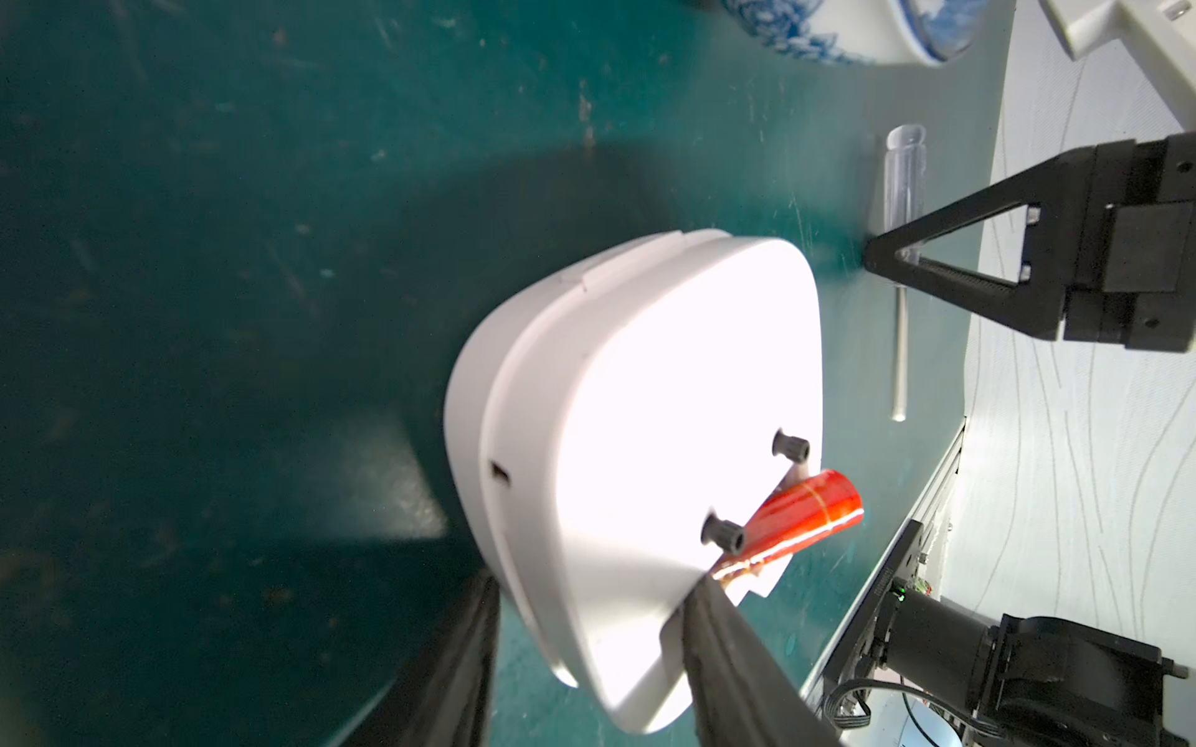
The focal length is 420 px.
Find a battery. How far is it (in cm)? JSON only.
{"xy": [802, 517], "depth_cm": 11.1}
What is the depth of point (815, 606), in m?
0.250
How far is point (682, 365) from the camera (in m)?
0.077
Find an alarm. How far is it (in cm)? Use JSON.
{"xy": [647, 452], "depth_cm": 7.5}
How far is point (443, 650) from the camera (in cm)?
7.2
